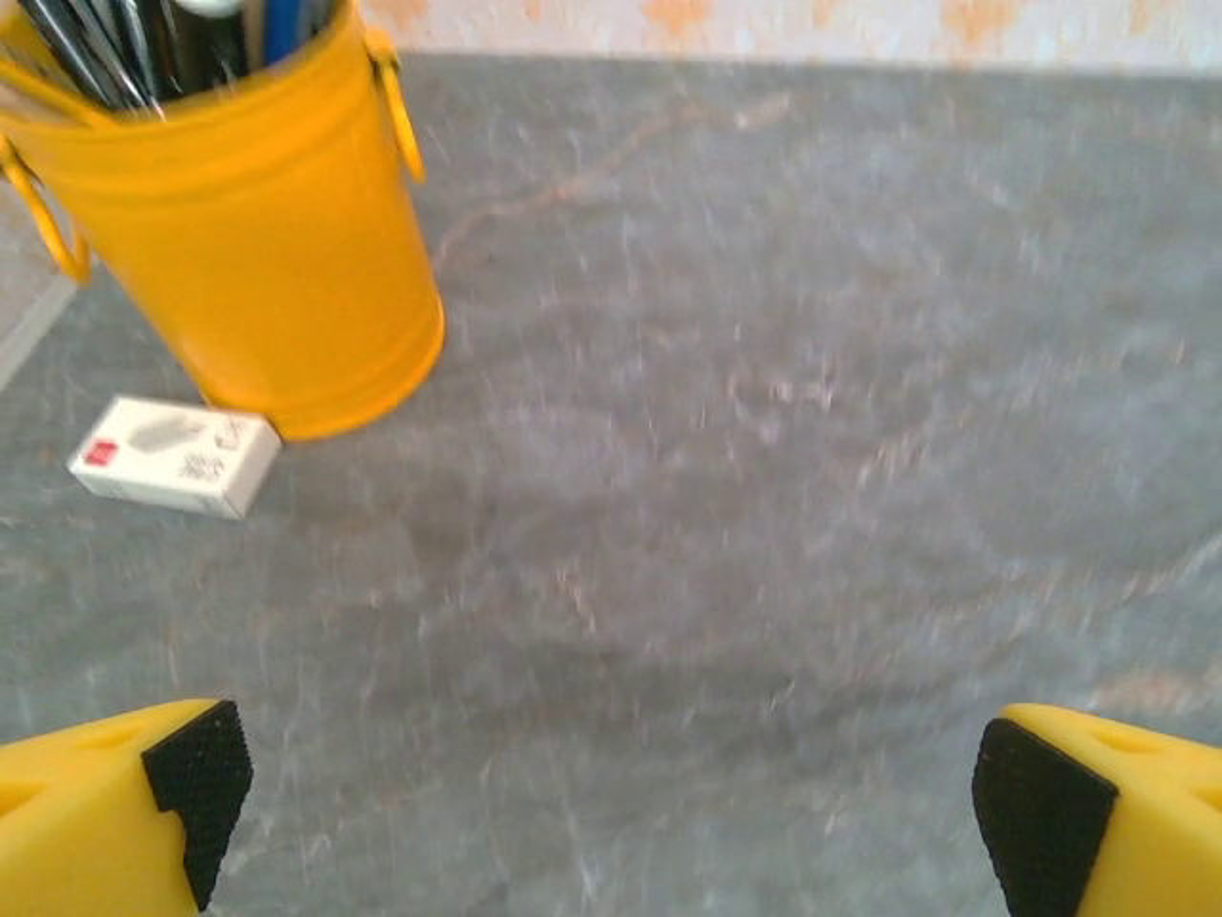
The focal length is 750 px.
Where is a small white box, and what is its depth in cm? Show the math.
Position in the image: (174, 457)
Edges: (85, 439), (267, 471)
Size in the image = √((267 - 85)² + (471 - 439)²) = 185 px
Actual size ≈ 5.9 cm
Distance from the camera = focal length · actual size / size in the image = 750 · 5.9 / 185 = 23.9 cm
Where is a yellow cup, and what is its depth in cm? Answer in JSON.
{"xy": [251, 230], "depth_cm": 18.9}
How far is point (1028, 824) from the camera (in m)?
0.080
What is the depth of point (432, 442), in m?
0.253
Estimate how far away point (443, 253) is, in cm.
30.7
